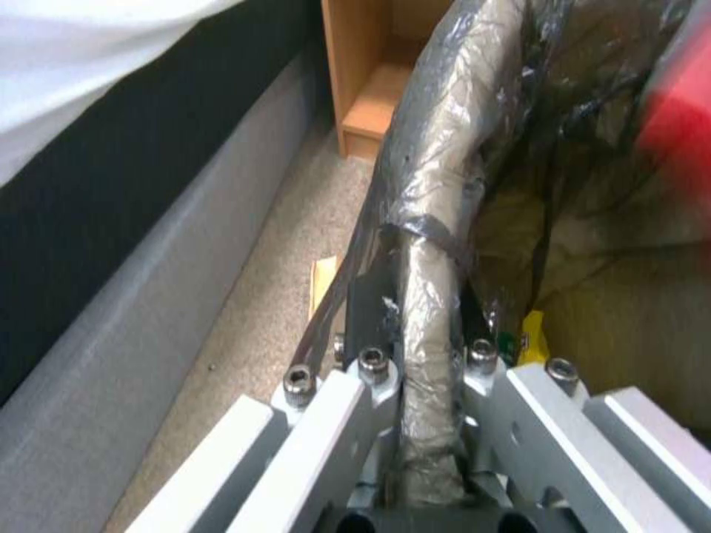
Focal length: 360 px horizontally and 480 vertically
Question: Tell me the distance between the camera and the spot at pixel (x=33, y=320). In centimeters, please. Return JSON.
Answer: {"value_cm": 34.4}

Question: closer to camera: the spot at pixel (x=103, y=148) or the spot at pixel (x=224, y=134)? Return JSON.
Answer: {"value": "spot at pixel (x=103, y=148)"}

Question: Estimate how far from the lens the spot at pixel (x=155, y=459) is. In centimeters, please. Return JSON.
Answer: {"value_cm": 51.9}

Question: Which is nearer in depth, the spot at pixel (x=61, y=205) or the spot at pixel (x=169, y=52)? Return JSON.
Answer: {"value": "spot at pixel (x=61, y=205)"}

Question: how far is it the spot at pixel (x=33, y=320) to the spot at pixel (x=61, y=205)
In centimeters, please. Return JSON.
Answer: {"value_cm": 8.7}

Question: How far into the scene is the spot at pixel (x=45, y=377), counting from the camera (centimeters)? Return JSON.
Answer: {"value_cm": 37.0}

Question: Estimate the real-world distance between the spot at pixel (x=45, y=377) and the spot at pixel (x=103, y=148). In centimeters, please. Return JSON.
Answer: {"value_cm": 18.7}

